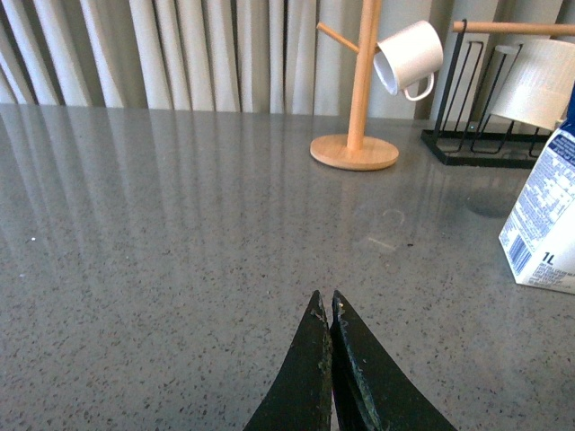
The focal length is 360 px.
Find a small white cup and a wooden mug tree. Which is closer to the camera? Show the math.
Small white cup: pixel (410, 57), depth ≈ 43.0 cm
Wooden mug tree: pixel (352, 152), depth ≈ 50.3 cm
Depths: 43.0 < 50.3
Closer to the camera: small white cup
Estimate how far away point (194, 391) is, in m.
0.192
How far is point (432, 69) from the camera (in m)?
0.449
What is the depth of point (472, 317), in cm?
25.0
